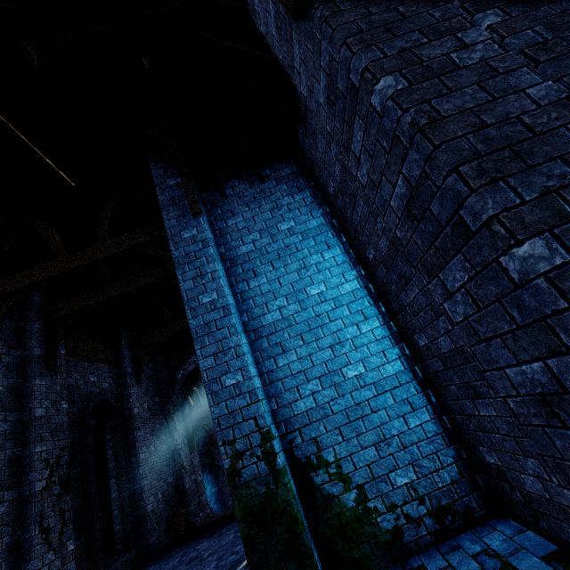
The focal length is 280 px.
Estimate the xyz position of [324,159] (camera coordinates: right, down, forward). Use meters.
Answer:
(0.72, -2.26, 5.15)

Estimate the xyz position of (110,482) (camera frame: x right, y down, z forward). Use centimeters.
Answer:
(-509, 576, 833)

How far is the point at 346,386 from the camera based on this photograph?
14.9 feet

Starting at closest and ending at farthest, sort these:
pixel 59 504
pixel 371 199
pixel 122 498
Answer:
pixel 371 199, pixel 59 504, pixel 122 498

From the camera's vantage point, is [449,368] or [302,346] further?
[302,346]

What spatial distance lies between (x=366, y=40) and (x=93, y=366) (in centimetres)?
1086

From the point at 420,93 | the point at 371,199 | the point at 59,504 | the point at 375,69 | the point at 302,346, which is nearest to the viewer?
the point at 420,93

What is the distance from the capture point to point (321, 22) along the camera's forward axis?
2551 mm

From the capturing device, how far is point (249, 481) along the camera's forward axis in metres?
3.92

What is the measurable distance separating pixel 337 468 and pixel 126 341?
9.99 metres

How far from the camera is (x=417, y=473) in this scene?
4020 mm

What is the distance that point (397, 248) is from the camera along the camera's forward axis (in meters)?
3.79

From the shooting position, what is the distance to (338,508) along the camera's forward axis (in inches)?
155

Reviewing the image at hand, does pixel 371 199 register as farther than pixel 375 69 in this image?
Yes

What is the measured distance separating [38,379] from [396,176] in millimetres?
8796

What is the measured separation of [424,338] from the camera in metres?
4.02

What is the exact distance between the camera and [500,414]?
9.87 ft

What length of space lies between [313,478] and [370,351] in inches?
81.1

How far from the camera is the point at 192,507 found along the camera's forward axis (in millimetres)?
11352

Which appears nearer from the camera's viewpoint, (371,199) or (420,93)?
(420,93)

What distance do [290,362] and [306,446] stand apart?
126 cm

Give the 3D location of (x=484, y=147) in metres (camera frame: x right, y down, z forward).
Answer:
(1.24, -0.85, 1.77)

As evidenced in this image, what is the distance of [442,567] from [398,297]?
10.7ft
